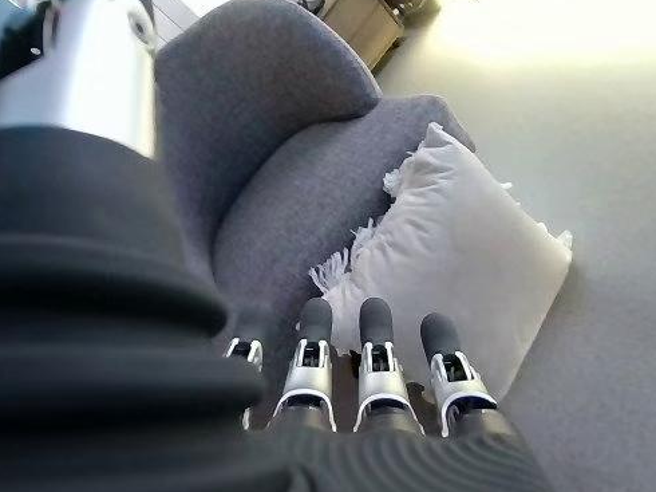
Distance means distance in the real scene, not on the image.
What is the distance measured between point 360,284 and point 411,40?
5.428ft

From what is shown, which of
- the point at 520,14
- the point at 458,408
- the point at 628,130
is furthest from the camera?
the point at 520,14

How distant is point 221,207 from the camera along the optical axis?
1189mm

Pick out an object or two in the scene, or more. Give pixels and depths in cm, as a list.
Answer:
- cushion (450, 251): 63.6 cm

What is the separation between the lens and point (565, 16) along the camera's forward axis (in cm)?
123.9

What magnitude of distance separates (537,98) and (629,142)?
0.33 m

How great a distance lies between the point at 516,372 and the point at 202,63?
3.342 ft

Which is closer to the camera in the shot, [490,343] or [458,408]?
[458,408]

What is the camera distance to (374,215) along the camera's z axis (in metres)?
0.75

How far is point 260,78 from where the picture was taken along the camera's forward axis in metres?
1.07

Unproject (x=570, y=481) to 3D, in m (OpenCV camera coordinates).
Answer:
(0.352, 0.340, 0.637)

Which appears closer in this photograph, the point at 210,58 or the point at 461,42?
the point at 210,58

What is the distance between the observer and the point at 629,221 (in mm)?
784

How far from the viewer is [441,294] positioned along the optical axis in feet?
2.10

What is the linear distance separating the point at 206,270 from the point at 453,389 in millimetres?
885

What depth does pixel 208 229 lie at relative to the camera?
1118 mm

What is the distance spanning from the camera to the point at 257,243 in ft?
2.88

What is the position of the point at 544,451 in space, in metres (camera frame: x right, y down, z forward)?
(0.336, 0.316, 0.679)
